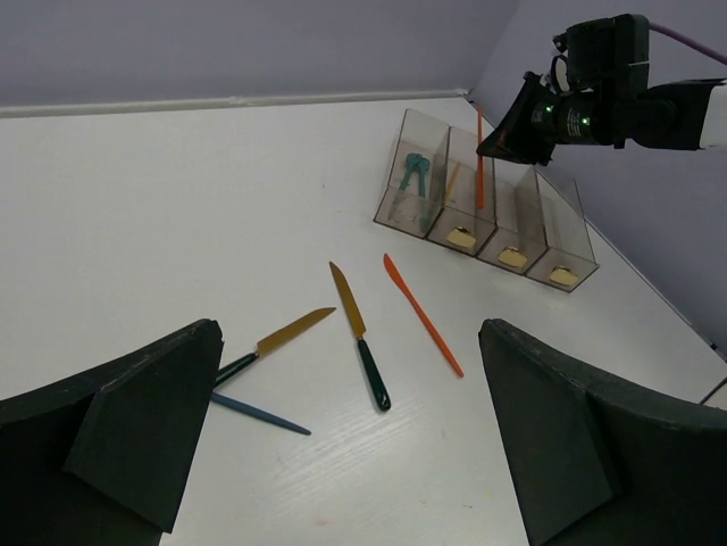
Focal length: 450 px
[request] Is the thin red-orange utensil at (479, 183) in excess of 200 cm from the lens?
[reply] no
